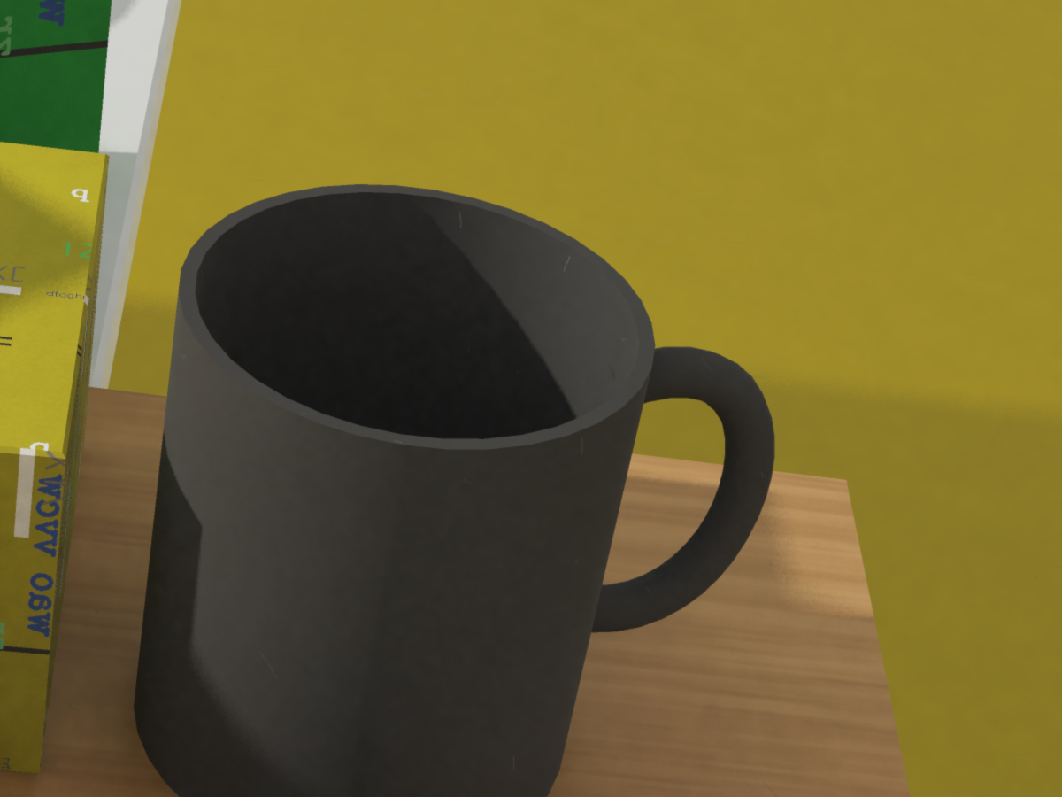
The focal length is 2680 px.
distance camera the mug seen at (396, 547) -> 465 millimeters.
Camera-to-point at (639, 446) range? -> 2056 millimeters.
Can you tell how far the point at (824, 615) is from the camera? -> 598 millimeters.
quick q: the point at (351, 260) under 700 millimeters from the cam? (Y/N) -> Y.
